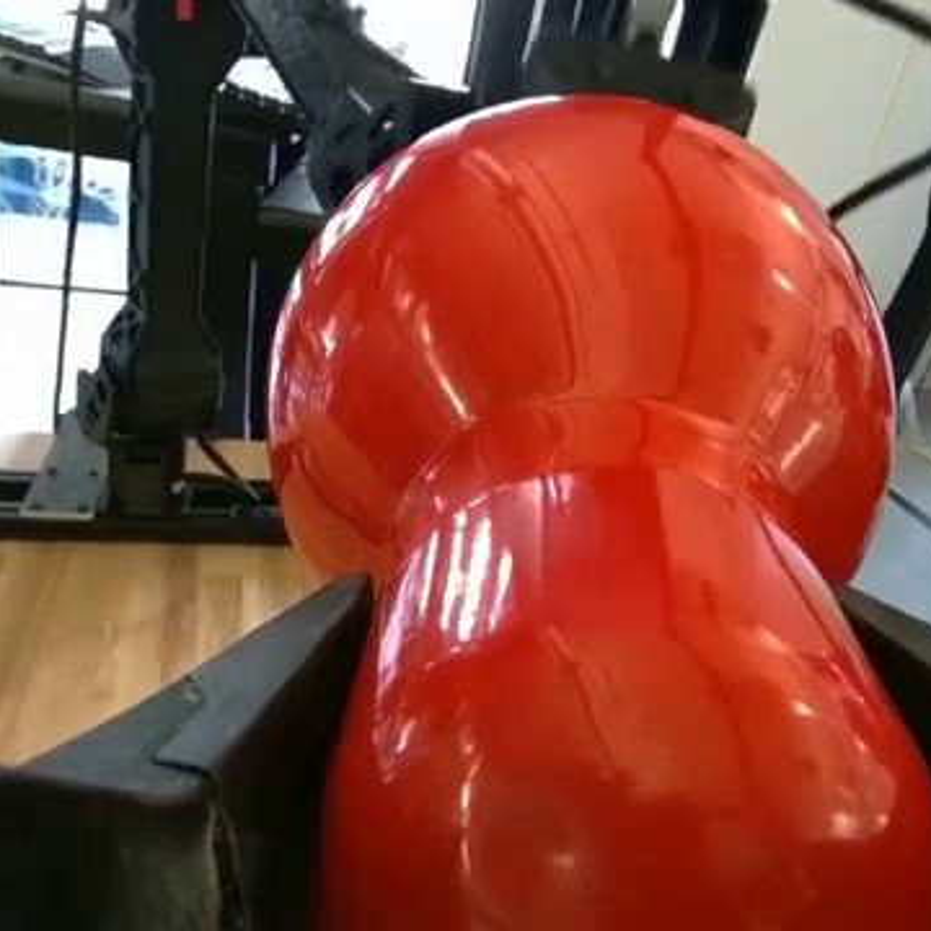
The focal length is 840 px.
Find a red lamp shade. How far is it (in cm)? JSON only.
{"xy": [585, 399], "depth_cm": 9.9}
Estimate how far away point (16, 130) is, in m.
0.83
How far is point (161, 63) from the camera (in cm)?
48.9
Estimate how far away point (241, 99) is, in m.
0.83
